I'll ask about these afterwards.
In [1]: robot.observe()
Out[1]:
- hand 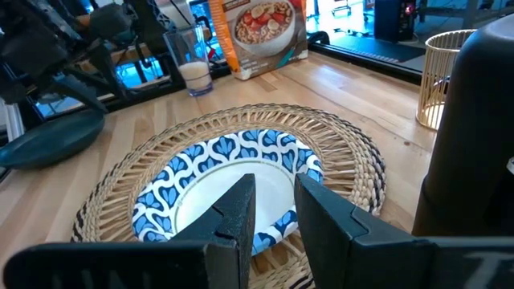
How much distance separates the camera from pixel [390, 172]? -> Approximately 27.9 cm.
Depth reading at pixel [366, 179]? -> Approximately 27.3 cm.
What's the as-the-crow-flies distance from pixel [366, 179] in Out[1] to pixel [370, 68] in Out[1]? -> Approximately 33.7 cm.
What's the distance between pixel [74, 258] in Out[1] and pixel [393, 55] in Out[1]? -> Approximately 280.3 cm.
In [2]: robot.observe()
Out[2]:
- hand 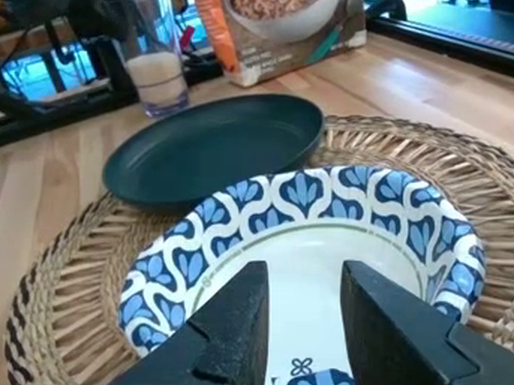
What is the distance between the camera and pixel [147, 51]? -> Approximately 56.4 cm.
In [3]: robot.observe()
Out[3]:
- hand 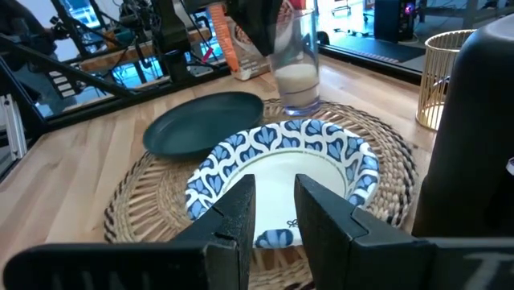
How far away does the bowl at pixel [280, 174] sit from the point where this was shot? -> Approximately 30.0 cm.
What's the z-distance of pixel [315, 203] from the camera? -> Approximately 8.0 cm.
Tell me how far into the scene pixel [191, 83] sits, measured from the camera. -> Approximately 68.1 cm.
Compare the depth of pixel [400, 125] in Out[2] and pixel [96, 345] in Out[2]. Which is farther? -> Pixel [400, 125] in Out[2].
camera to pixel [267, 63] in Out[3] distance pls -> Approximately 63.6 cm.
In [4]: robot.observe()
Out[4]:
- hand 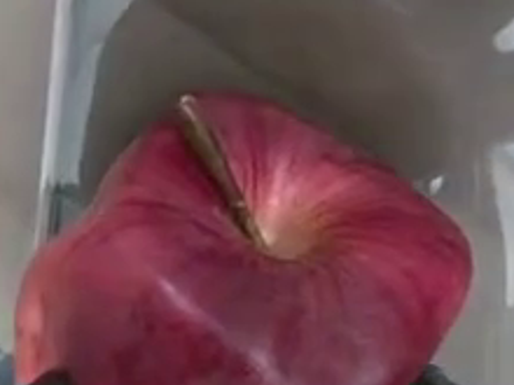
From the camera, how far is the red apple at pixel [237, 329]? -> Approximately 9.1 cm.
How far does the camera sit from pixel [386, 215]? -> Approximately 10.4 cm.
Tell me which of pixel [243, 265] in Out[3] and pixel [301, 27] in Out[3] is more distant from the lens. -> Pixel [301, 27] in Out[3].
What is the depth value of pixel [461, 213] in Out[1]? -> Approximately 13.9 cm.
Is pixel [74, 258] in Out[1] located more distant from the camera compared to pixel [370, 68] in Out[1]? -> No.
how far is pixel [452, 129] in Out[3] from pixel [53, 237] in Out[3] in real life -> Approximately 40.0 cm.
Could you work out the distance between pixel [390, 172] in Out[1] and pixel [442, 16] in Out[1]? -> Approximately 368.0 cm.
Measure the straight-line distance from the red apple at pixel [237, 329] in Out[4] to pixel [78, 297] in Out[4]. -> Approximately 2.2 cm.
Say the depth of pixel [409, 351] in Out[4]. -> Approximately 9.8 cm.
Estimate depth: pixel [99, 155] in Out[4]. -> Approximately 12.7 cm.
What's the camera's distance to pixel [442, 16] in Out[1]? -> Approximately 294.4 cm.
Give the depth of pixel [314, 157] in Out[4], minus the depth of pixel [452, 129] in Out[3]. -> -2.3 cm.
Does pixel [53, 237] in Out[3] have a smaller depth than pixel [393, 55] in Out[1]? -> Yes.
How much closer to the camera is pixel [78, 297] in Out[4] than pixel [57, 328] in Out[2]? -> 21.2 cm.
